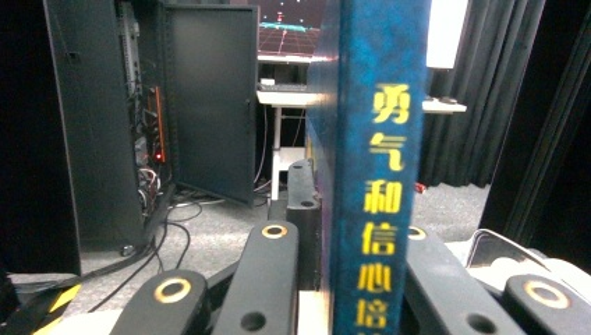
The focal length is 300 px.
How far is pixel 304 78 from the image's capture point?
1749 mm

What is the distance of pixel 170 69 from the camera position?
5.485ft

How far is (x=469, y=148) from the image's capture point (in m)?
2.334

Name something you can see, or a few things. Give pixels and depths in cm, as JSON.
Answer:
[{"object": "dark equipment cabinet", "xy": [209, 98], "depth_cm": 160.3}]

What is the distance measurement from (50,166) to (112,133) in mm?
262

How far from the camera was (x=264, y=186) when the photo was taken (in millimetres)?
1999

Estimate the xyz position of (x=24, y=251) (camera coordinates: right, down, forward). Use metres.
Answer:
(-0.996, 0.307, 1.101)

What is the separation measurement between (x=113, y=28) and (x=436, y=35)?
1.533 meters

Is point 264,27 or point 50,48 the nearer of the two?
point 50,48

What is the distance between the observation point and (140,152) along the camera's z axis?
1.615 metres

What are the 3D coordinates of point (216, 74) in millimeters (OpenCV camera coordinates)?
(-404, -474, 1534)

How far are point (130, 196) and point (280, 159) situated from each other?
0.827 metres

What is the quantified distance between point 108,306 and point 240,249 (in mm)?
594

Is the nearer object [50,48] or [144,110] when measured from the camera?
[50,48]

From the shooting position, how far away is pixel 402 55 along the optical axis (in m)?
0.047

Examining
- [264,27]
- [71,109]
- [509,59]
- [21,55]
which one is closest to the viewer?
[21,55]

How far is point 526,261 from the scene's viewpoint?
0.914 feet

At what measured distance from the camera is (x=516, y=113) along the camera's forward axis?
1.200m
